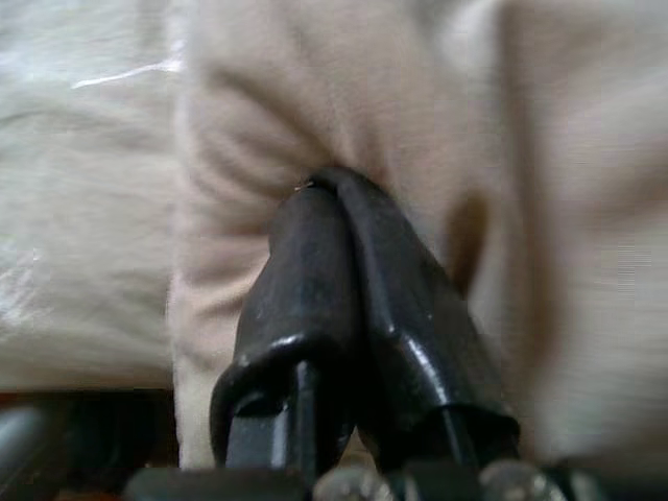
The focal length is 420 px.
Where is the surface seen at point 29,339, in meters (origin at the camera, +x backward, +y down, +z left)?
(-0.231, 0.051, 0.168)

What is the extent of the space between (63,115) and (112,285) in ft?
0.329

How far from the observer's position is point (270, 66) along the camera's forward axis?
0.084 meters

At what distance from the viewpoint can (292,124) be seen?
0.285 ft

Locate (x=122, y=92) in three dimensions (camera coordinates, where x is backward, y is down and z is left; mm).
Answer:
(-220, -82, 111)

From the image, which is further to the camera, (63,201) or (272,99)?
(63,201)

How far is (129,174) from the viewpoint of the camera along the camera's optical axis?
215mm

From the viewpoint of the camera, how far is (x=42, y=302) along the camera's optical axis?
227 millimetres

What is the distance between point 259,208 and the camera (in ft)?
0.335

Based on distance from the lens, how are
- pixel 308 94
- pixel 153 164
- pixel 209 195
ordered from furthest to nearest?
pixel 153 164, pixel 209 195, pixel 308 94

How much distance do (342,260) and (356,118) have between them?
3.4 cm

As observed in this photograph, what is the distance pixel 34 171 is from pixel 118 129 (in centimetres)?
5.9

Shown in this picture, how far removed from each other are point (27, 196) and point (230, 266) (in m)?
0.196

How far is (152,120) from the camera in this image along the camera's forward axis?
0.697 ft

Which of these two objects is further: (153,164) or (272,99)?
(153,164)

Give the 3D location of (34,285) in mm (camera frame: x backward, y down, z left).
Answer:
(-228, 20, 163)

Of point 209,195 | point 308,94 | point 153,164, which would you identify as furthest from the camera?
point 153,164

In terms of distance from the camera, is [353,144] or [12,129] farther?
[12,129]

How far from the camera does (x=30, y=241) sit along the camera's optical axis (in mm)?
230

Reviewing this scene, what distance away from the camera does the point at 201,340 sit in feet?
0.342

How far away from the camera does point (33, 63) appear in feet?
0.788

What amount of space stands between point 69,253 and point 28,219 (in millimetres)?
35
